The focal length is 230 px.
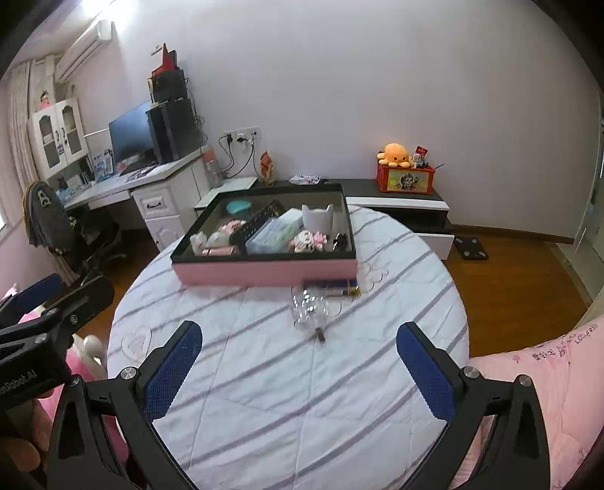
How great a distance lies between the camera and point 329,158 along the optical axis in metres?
1.391

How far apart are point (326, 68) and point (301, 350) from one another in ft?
4.703

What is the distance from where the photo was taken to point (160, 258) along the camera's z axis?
1.394 feet

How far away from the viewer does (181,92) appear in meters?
1.028

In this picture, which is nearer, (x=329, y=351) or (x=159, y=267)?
(x=329, y=351)

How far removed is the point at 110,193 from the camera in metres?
1.078

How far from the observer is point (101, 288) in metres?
0.098

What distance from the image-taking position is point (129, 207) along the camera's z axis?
1.832 metres

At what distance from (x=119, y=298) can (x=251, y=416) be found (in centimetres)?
172.2

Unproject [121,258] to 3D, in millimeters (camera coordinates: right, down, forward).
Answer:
(-1660, -4, 1741)

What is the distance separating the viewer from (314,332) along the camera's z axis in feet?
0.895

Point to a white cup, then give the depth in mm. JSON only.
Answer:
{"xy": [318, 218], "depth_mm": 392}

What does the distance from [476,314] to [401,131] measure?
1.166 meters

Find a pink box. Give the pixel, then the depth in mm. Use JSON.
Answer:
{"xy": [264, 271], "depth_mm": 324}

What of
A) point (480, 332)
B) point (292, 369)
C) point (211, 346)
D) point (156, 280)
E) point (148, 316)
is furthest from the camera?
point (480, 332)

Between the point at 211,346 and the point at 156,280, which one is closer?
the point at 211,346

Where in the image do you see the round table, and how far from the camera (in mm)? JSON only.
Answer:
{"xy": [286, 377], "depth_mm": 230}

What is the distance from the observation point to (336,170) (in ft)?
4.712

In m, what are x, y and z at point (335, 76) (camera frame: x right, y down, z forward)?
(0.220, -1.062, 1.037)

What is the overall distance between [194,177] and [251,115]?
53.4 cm

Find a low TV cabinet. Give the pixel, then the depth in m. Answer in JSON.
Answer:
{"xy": [399, 199], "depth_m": 1.177}

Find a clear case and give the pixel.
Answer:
(273, 234)
